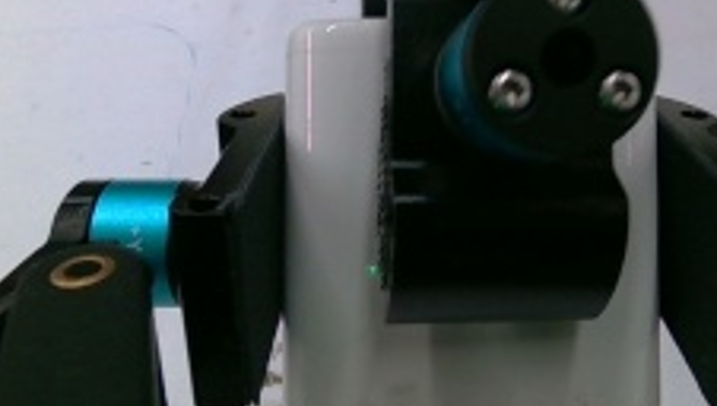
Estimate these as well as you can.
* **range to the surface at 661,210:** 9.0 cm
* **far object the surface at 33,369 vs the surface at 556,398:** the surface at 556,398
* **camera range to the surface at 458,302:** 7.6 cm
* **estimated depth of the surface at 461,302:** 7.6 cm
* **the surface at 677,214 ↔ the surface at 458,302 distance:** 3.3 cm
* **the surface at 677,214 camera depth:** 8.7 cm
* **the surface at 264,290 observed depth:** 8.6 cm
